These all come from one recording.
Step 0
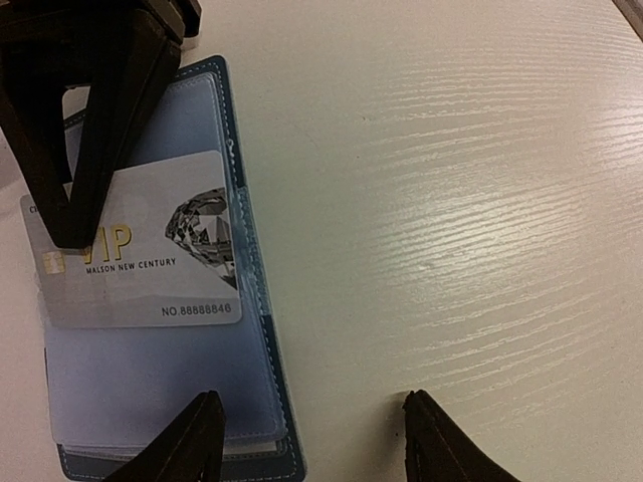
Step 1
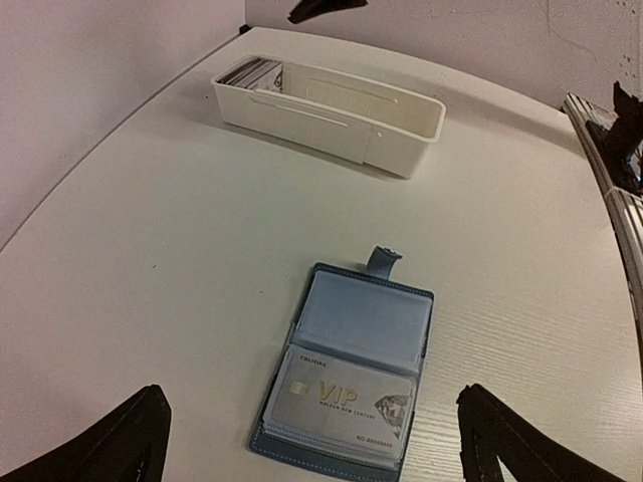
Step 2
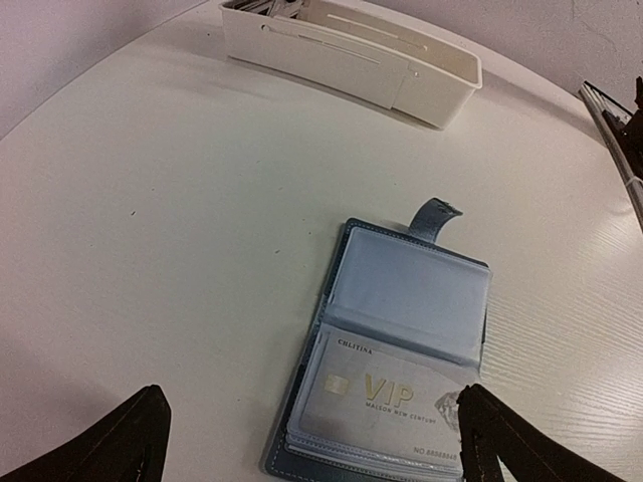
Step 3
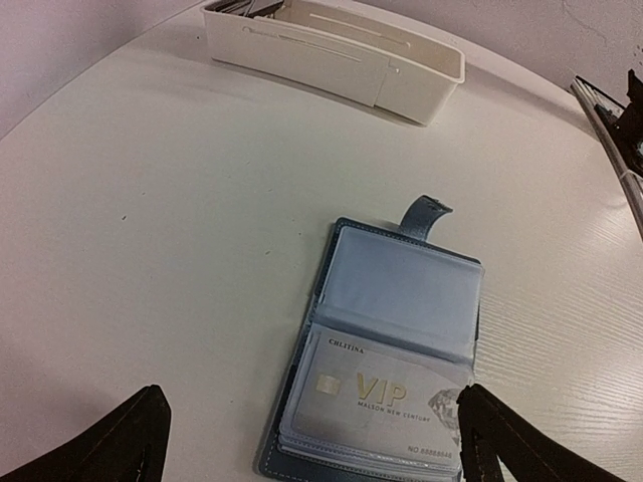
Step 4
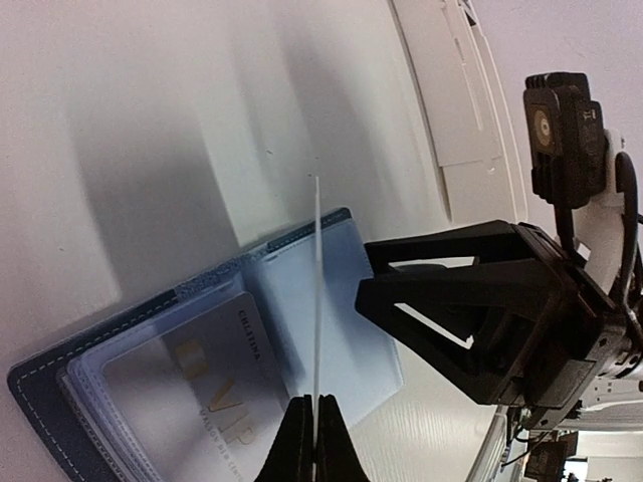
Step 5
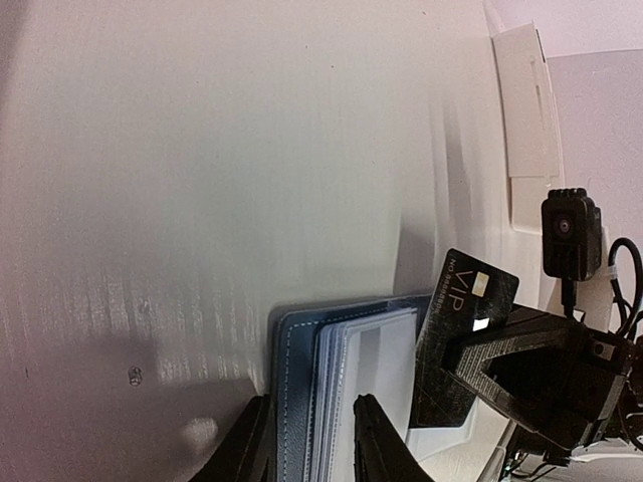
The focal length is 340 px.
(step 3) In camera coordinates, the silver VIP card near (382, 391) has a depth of 158 mm.
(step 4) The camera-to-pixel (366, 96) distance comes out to 207 mm.
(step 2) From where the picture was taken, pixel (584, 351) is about 195 mm away.
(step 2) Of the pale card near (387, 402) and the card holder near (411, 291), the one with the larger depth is the card holder.
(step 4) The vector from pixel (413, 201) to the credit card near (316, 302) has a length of 134 mm.
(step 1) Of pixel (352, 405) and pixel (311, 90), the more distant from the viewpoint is pixel (311, 90).
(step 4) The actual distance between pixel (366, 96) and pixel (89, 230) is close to 180 mm.
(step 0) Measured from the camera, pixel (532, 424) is 87 mm away.
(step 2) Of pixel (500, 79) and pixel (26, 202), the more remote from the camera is pixel (500, 79).
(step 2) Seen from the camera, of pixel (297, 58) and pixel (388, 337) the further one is pixel (297, 58).
